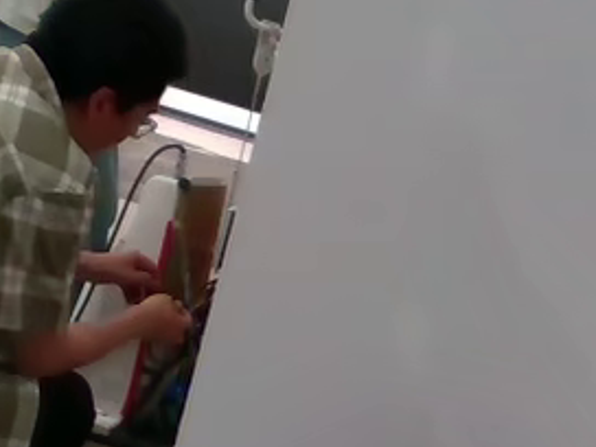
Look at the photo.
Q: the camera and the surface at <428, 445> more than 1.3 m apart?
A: no
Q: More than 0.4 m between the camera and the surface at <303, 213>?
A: yes
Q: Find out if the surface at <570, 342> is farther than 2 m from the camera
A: no
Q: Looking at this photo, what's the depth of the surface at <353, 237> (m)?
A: Roughly 0.799 m from the viewpoint.
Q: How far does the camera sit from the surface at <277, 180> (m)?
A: Maybe 0.810 m.
